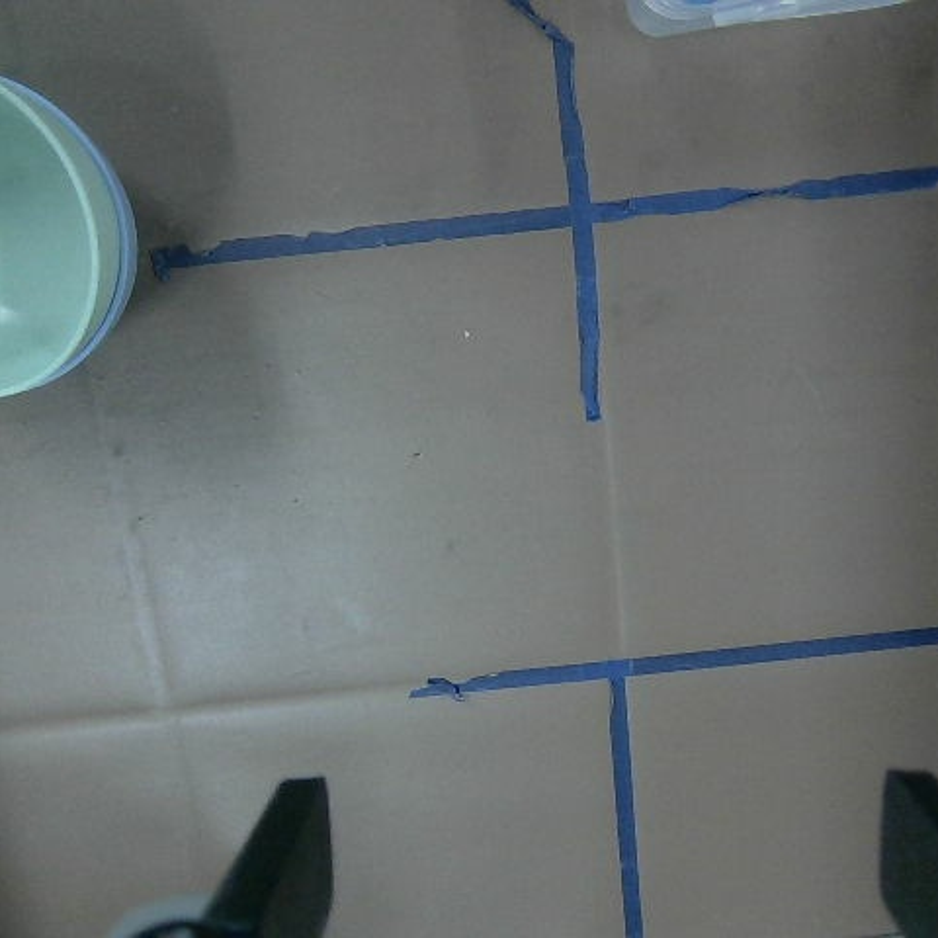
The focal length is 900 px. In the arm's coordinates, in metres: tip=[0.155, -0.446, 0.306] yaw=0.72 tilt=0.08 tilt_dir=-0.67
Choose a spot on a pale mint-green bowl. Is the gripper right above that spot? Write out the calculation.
Pale mint-green bowl: at (14, 219)
Going straight down, the gripper lands at: (549, 477)
Error right in the picture ≈ -0.247 m
Error up in the picture ≈ 0.132 m
Picture right, in the arm's axes = (cos(yaw), sin(yaw)) = (cos(0.72), sin(0.72)) = (0.752, 0.659)
Picture up, in the arm's axes = (-sin(yaw), cos(yaw)) = (-0.659, 0.752)
Move = error right × picture right + error up × picture up = -0.247 × (0.752, 0.659) + 0.132 × (-0.659, 0.752) = (-0.273, -0.064) m
Target = tip + move = (0.155, -0.446) + (-0.273, -0.064) = (-0.118, -0.510) m
Distance to move = √((-0.273)² + (-0.064)²) = 0.280 m
Lined up (within 0.02 m)? 0.280 ≥ 0.02, so no
